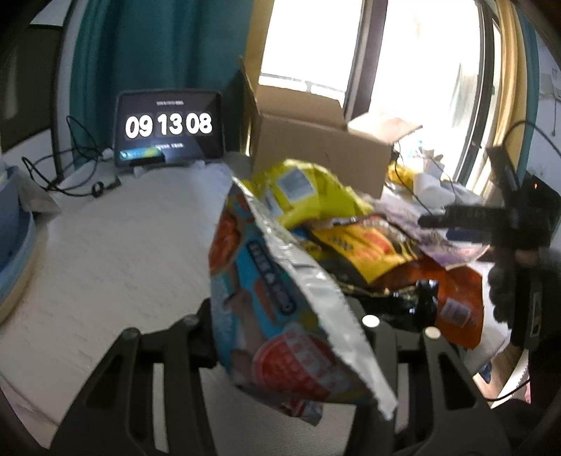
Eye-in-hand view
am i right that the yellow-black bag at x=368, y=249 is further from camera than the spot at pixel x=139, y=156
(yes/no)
No
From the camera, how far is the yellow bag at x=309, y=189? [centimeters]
Roughly 20.8 centimetres
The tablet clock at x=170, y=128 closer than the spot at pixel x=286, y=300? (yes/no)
No
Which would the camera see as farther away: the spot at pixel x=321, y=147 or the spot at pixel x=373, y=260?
The spot at pixel x=321, y=147
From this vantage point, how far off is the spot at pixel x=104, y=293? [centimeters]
Roughly 15.8 centimetres
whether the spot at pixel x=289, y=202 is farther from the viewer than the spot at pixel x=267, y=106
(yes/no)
No
